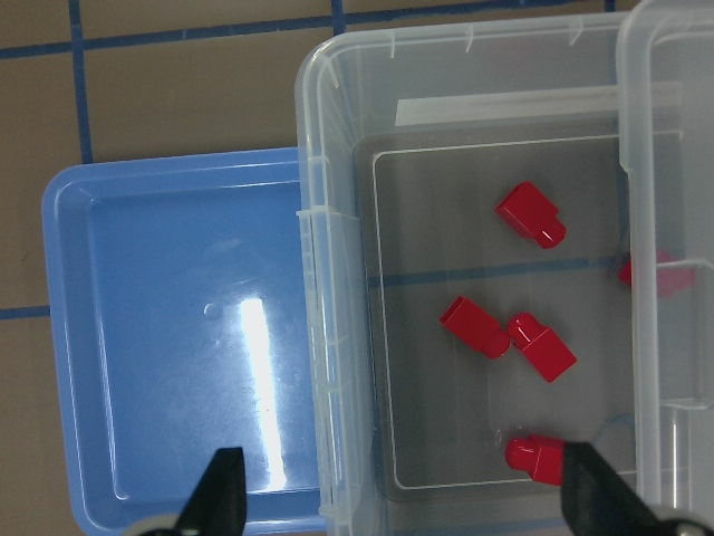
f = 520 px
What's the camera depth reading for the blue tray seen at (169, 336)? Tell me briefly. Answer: Its depth is about 47.6 cm.
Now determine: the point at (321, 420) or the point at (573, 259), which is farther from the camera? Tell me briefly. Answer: That's the point at (573, 259).
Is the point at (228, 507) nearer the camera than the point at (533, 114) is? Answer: yes
